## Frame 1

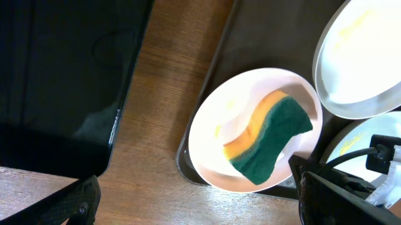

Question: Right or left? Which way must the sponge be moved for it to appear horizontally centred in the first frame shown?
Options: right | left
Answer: left

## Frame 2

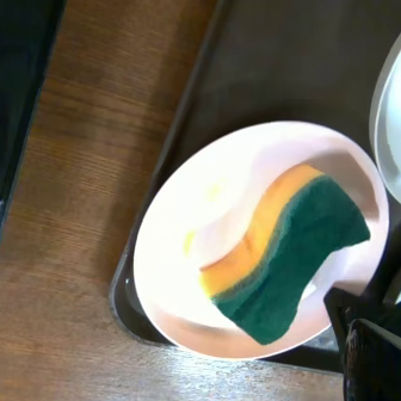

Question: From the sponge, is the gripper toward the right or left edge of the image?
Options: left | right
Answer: left

